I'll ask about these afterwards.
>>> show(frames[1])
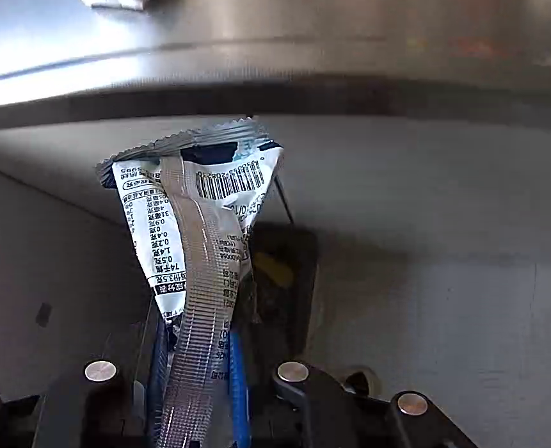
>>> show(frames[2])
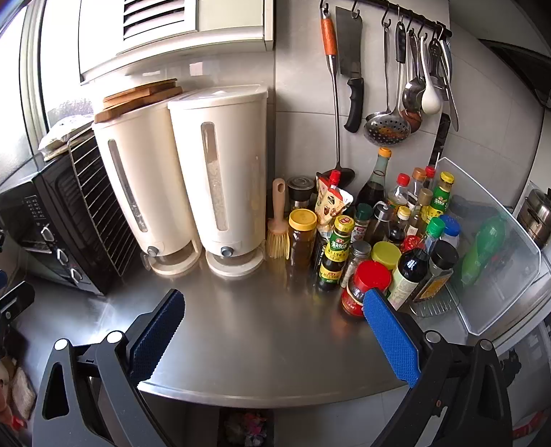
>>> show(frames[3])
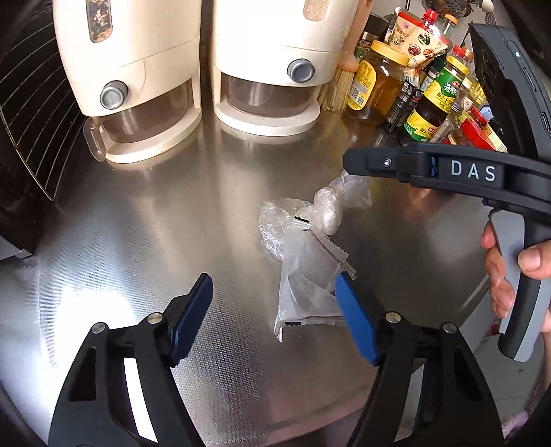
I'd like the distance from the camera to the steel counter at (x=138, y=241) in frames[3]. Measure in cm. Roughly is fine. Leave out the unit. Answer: 16
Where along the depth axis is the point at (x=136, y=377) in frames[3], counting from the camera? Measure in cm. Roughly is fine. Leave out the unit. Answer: 10
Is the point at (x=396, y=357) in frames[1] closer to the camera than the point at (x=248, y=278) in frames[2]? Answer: no
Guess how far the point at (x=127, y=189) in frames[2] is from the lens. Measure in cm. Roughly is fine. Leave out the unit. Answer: 34
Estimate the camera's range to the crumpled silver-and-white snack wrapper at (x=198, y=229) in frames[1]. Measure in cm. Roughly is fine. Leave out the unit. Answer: 12
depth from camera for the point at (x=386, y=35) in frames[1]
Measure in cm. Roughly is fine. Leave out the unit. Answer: 15
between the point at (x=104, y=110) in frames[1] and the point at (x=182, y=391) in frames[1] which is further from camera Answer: point at (x=104, y=110) in frames[1]
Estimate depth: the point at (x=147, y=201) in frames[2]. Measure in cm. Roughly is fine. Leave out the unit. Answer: 37
